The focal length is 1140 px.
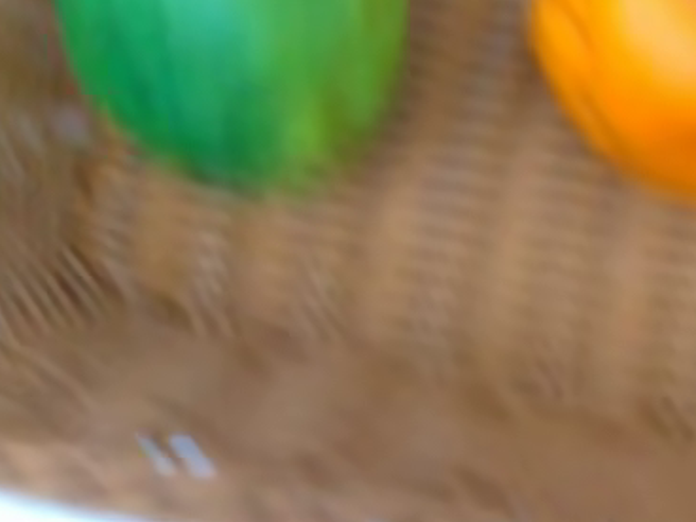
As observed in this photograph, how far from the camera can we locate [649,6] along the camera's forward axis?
0.201m

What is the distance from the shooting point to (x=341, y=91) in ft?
0.685

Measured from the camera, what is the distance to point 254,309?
249 millimetres

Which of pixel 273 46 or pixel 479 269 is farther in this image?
pixel 479 269

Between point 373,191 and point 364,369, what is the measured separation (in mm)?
40

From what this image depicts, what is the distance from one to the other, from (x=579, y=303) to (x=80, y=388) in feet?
0.355

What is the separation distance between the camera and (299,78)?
0.205m

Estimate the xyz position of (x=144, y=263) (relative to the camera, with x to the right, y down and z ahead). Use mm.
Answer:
(-45, 1, 252)

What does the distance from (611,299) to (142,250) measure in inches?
4.04

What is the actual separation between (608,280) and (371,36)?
0.264 feet

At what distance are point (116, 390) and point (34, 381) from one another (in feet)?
0.048

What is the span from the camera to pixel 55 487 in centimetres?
17.9

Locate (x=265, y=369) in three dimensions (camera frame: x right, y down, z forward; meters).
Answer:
(-0.017, 0.022, 0.229)

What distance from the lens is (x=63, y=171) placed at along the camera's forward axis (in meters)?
0.246

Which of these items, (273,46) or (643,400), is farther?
(643,400)

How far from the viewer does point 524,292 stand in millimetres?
249

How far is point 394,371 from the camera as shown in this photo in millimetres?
242

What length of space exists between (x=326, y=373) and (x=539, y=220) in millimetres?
59

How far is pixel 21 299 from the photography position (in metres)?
0.224

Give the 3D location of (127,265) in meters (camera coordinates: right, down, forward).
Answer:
(-0.049, 0.001, 0.252)
